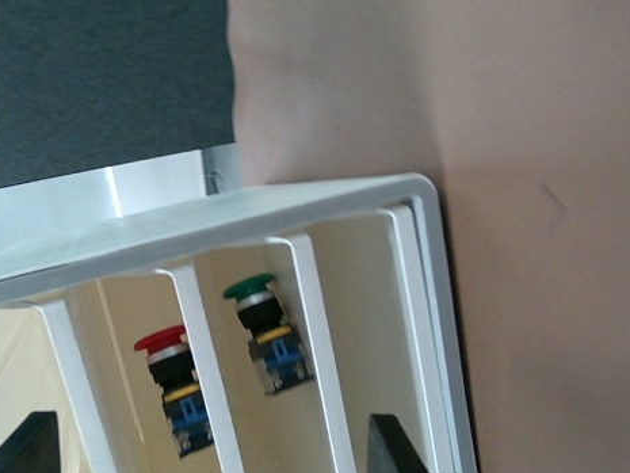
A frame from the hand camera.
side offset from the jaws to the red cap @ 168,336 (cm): left by 4
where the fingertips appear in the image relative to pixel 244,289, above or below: below
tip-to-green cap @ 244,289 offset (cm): right by 1 / up by 2 / forward by 19
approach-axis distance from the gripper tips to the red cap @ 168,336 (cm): 17
